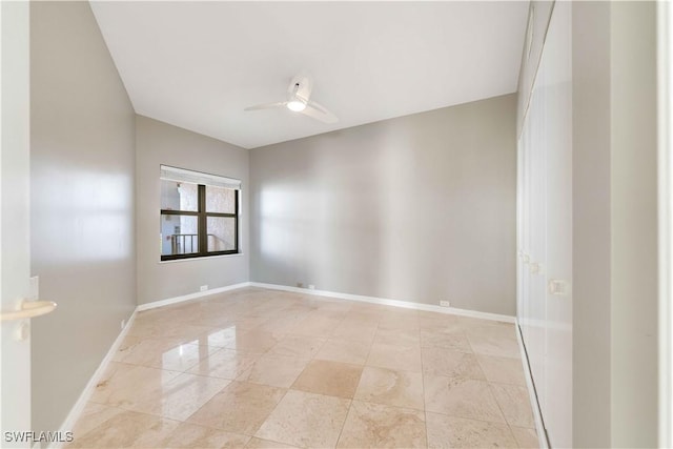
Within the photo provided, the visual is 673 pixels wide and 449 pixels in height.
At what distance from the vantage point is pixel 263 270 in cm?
527

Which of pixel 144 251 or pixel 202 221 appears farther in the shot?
pixel 202 221

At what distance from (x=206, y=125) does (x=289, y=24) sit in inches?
106

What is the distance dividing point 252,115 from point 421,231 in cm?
306

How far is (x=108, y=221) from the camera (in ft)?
8.15

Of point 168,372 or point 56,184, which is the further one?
point 168,372

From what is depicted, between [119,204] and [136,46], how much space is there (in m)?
1.60

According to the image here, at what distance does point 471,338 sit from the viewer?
2.80 meters

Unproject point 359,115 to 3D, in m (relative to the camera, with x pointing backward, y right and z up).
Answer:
(-3.81, 0.34, 1.65)

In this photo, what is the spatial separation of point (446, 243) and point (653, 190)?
3.23m

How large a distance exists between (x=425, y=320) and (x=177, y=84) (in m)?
4.23

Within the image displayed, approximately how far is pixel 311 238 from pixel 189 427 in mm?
3330

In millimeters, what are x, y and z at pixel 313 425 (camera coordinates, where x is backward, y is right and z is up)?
(-1579, -141, -1256)

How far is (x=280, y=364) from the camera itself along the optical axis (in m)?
2.29

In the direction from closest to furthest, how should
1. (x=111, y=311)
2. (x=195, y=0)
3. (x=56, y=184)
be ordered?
(x=56, y=184)
(x=195, y=0)
(x=111, y=311)

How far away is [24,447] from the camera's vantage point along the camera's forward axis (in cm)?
64

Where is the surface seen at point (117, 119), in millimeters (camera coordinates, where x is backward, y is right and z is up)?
(-2705, -2349, 1126)

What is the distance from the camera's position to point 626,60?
1.81 ft

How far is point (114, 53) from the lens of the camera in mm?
2443

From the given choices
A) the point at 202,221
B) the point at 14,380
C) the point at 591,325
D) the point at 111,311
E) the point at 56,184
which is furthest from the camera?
the point at 202,221

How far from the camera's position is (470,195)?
3.46 m

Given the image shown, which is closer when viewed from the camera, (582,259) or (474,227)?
(582,259)

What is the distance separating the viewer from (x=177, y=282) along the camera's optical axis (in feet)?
13.6
